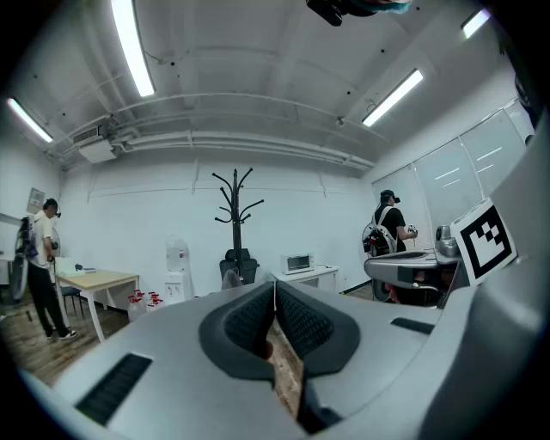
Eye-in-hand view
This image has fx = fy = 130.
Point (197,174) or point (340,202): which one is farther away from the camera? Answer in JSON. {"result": "point (340,202)"}
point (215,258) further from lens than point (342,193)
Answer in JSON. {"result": false}
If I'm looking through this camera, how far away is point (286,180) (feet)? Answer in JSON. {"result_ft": 8.4}
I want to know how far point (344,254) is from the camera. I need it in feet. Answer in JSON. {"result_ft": 8.3}
